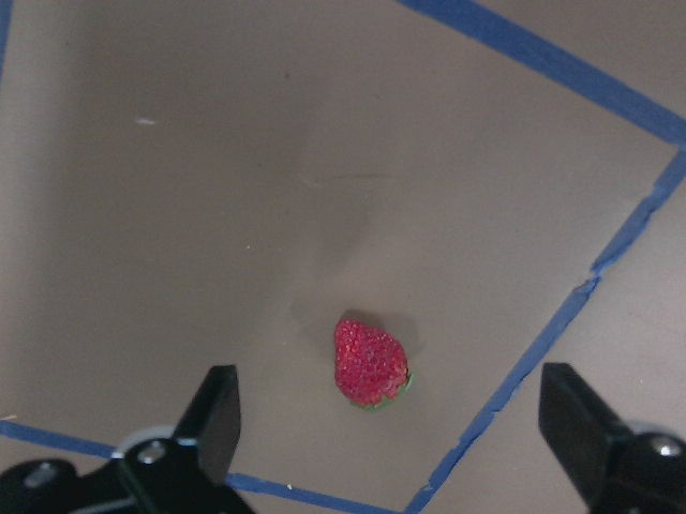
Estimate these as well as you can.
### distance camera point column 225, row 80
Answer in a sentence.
The camera sees point column 225, row 80 at a depth of 16.5 centimeters.

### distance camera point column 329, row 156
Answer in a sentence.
The camera sees point column 329, row 156 at a depth of 17.9 centimeters.

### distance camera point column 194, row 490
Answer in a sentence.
The camera sees point column 194, row 490 at a depth of 8.4 centimeters.

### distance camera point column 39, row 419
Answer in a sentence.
The camera sees point column 39, row 419 at a depth of 22.9 centimeters.

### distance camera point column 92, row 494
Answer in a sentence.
The camera sees point column 92, row 494 at a depth of 9.7 centimeters.

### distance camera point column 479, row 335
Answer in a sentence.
The camera sees point column 479, row 335 at a depth of 22.4 centimeters.

